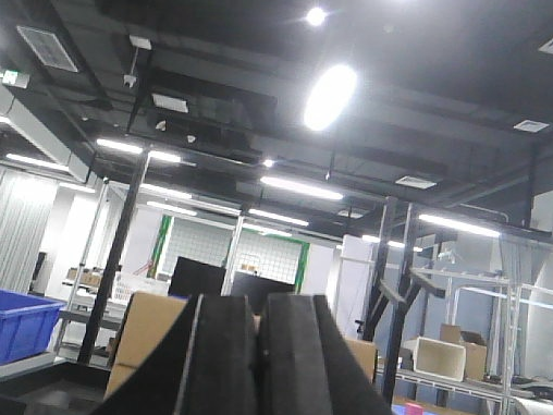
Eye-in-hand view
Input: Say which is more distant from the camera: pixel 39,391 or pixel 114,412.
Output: My answer is pixel 39,391.
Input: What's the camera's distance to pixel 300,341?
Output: Approximately 0.3 ft.
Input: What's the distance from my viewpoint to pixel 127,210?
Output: About 6.3 ft.
